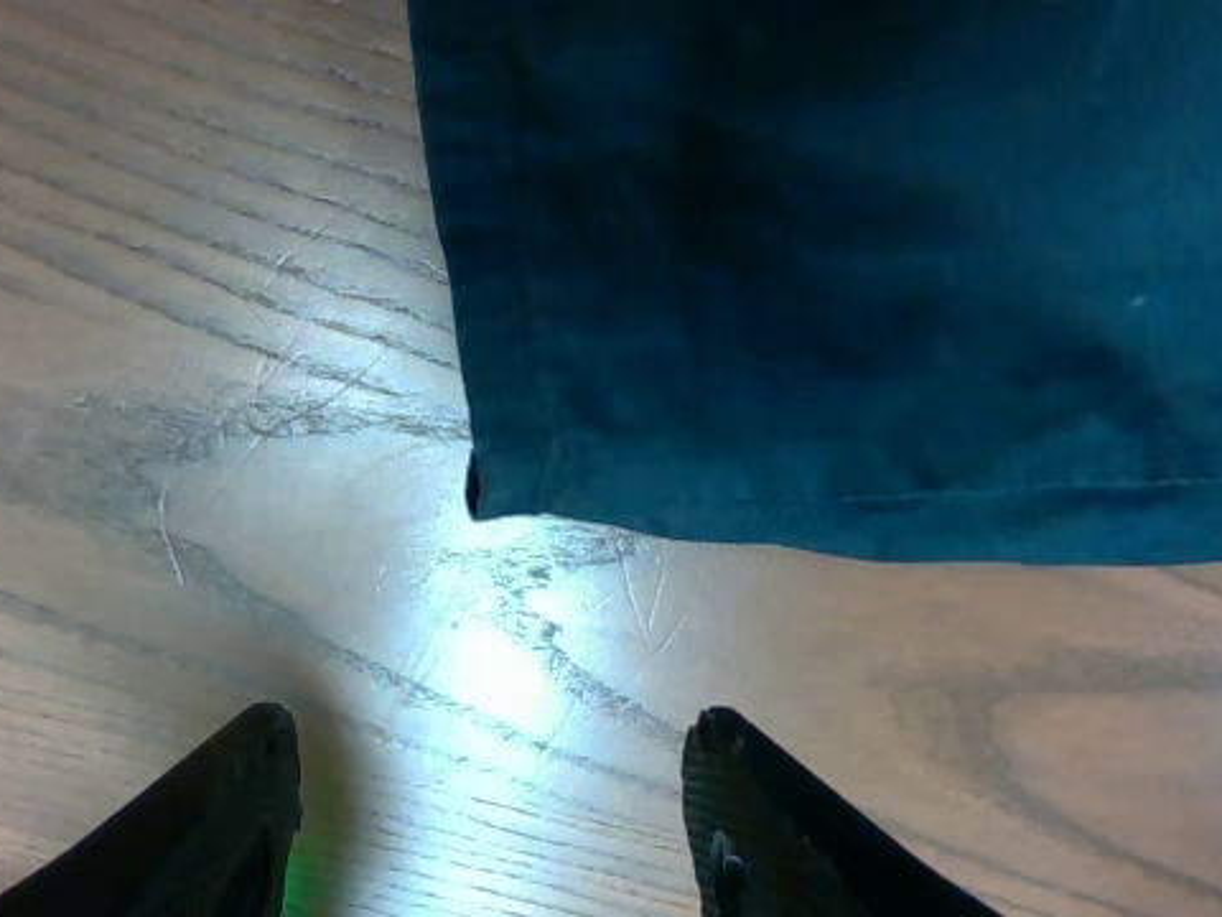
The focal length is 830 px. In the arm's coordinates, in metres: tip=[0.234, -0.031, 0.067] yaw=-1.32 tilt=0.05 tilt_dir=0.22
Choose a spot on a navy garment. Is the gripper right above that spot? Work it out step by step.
Navy garment: at (874, 243)
Where the gripper would land: (493, 470)
Gap right in the picture ≈ 0.068 m
Gap up in the picture ≈ 0.045 m
Picture right, in the arm's axes = (cos(yaw), sin(yaw)) = (cos(-1.32), sin(-1.32)) = (0.248, -0.969)
Picture up, in the arm's axes = (-sin(yaw), cos(yaw)) = (0.969, 0.248)
Move = gap right × picture right + gap up × picture up = 0.068 × (0.248, -0.969) + 0.045 × (0.969, 0.248) = (0.060, -0.055) m
Goal = tip + move = (0.234, -0.031) + (0.060, -0.055) = (0.294, -0.086) m
Distance to move = √(0.060² + (-0.055)²) = 0.081 m
Lined up (within 0.02 m)? 0.081 ≥ 0.02, so no
